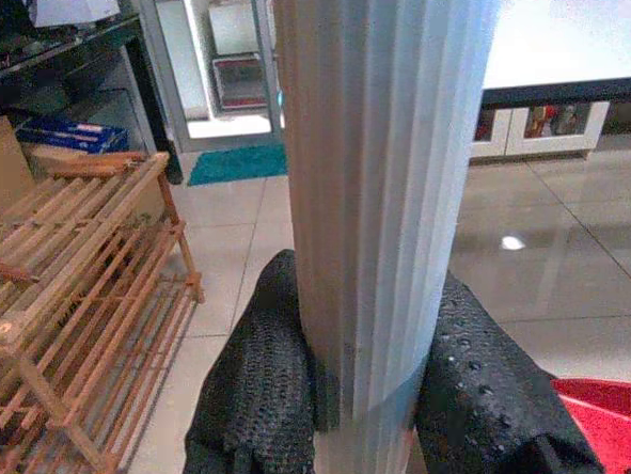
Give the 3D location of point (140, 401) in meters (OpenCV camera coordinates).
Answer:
(-0.380, 0.358, 0.936)

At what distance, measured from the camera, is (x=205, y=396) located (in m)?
0.06

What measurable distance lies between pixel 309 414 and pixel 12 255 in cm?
83.5

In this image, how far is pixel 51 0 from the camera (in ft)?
4.01

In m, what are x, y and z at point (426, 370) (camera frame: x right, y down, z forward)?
(0.017, 0.021, 0.068)

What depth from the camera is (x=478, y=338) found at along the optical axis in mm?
64

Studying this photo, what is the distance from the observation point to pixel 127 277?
968 mm

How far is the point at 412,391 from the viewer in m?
0.07

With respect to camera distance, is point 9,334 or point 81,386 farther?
point 81,386

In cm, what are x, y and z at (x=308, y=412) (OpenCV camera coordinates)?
(-0.1, 2.4, 6.0)

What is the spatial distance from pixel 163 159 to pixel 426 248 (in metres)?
1.04

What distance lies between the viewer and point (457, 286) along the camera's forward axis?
0.07m

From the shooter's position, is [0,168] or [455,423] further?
[0,168]

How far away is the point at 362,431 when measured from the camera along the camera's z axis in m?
0.07

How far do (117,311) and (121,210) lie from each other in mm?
202

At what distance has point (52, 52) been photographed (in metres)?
1.09

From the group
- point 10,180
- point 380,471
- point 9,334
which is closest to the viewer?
point 380,471

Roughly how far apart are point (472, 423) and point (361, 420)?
0.85 inches

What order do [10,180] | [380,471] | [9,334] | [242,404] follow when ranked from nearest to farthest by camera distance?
[242,404]
[380,471]
[9,334]
[10,180]

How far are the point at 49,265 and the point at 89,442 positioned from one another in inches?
12.15

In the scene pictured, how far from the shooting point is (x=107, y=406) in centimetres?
92.2

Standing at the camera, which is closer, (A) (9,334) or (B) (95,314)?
(A) (9,334)
